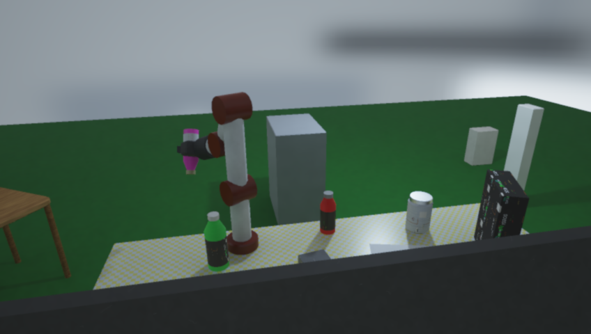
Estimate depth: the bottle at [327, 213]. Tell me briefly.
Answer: It's roughly 115.1 cm from the lens.
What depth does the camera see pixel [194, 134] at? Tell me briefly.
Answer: Roughly 123.1 cm.
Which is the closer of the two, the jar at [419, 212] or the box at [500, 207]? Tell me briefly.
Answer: The box, I think.
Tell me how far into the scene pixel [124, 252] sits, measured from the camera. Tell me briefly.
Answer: Somewhere near 110.4 cm.
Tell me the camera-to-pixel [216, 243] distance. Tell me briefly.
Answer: It's roughly 98.3 cm from the lens.
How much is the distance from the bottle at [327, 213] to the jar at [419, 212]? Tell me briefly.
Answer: Somewhere around 28.2 cm.
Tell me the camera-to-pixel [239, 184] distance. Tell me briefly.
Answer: Its depth is about 101.8 cm.
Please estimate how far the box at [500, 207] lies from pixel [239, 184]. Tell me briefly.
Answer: About 67.7 cm apart.
